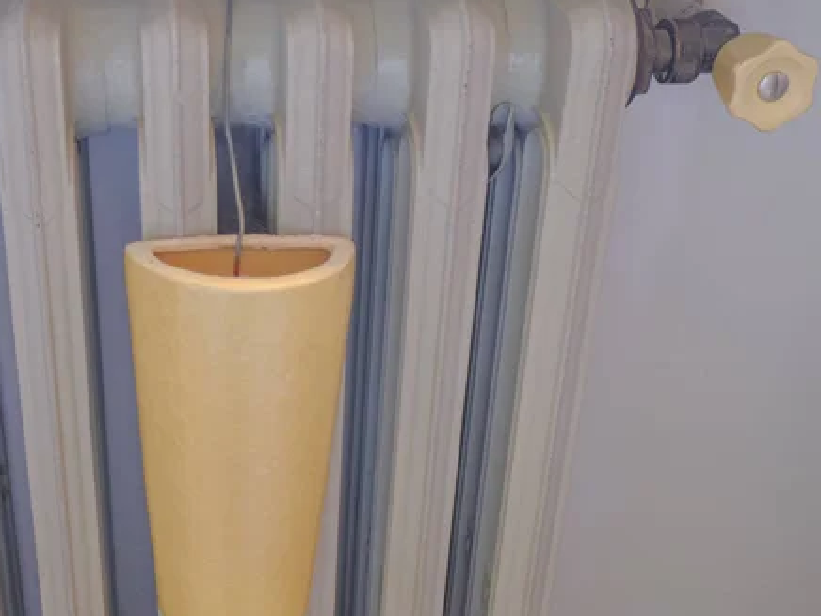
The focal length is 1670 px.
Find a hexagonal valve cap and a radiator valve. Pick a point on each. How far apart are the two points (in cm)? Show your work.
Hexagonal valve cap: pixel (765, 80), depth ~ 70.8 cm
Radiator valve: pixel (720, 55), depth ~ 72.1 cm
Offset in the image plane ~ 2.0 cm
Depth offset = 72.1 - 70.8 = 1.3 cm
Total distance = sqrt(offset in the image plane**2 + depth offset**2) = sqrt(2.0**2 + 1.3**2) = 2.4 cm
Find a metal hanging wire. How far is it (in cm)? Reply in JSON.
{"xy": [228, 130], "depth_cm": 70.5}
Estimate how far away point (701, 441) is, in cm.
93.9
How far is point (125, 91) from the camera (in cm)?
69.6
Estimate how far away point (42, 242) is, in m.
0.707
